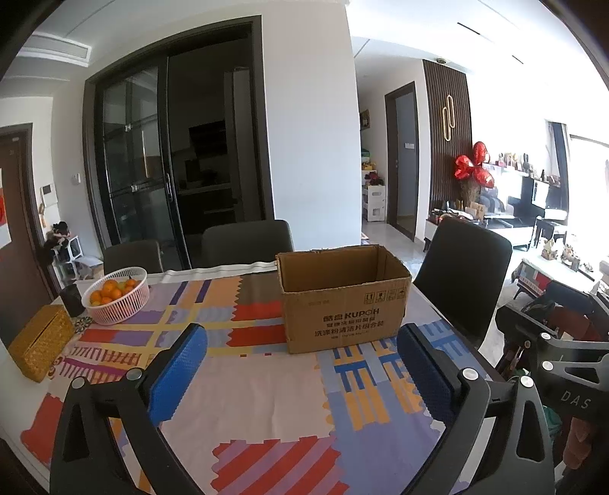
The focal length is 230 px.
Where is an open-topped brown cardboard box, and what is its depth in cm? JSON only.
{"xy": [345, 301], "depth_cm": 37.8}
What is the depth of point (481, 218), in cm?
212.9
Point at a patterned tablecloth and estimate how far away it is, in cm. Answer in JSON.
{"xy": [244, 400], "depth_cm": 33.1}
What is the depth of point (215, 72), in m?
1.289
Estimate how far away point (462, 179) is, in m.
2.142
